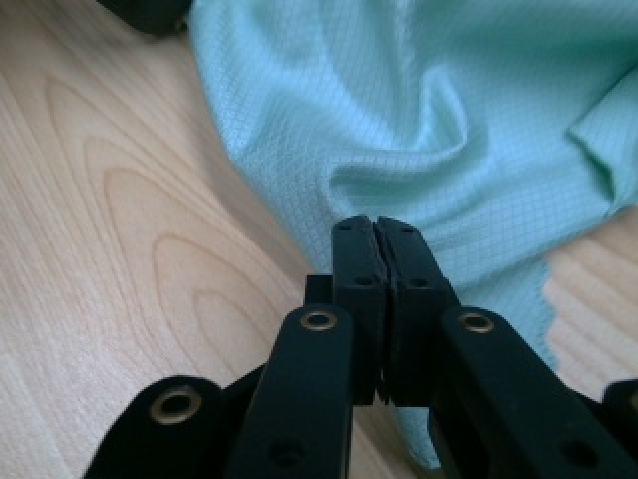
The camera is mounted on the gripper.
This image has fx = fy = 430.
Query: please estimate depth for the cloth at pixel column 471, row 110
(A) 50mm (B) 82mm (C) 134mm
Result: C
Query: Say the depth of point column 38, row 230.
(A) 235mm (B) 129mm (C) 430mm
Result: B
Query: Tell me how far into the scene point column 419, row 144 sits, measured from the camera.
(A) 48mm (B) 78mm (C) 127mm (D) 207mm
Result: C
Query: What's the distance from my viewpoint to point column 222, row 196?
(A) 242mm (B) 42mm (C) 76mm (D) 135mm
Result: D
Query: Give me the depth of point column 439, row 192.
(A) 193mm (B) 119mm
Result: B
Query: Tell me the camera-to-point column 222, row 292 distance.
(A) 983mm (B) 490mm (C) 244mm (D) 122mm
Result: D
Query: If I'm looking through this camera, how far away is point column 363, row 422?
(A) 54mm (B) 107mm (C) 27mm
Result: B
